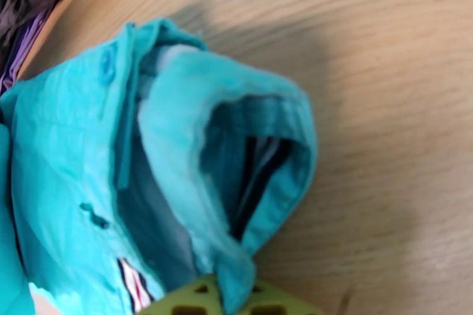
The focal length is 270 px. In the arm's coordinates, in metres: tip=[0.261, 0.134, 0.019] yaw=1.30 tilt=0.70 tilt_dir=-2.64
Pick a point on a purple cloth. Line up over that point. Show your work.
Purple cloth: pixel (29, 31)
Spot straight below the gripper: (246, 275)
Error right in the picture ≈ -0.264 m
Error up in the picture ≈ 0.195 m
Picture right, in the arm's axes = (cos(yaw), sin(yaw)) = (cos(1.30), sin(1.30)) = (0.267, 0.964)
Picture up, in the arm's axes = (-sin(yaw), cos(yaw)) = (-0.964, 0.267)
Move = error right × picture right + error up × picture up = -0.264 × (0.267, 0.964) + 0.195 × (-0.964, 0.267) = (-0.258, -0.202) m
New position = tip + move = (0.261, 0.134) + (-0.258, -0.202) = (0.003, -0.068) m
Distance to move = √((-0.258)² + (-0.202)²) = 0.328 m
Lined up to begin with (within 0.02 m)? 0.328 ≥ 0.02, so no
